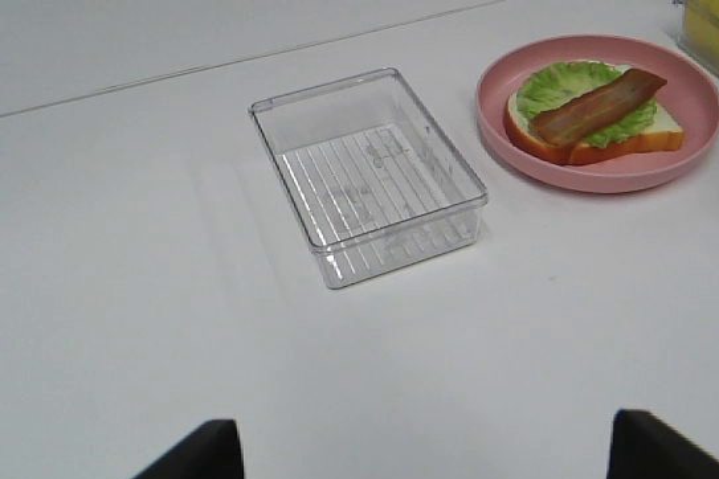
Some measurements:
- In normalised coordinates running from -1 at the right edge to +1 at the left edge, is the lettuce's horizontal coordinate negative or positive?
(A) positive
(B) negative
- (B)
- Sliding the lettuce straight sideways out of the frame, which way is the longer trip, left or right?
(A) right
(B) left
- (B)
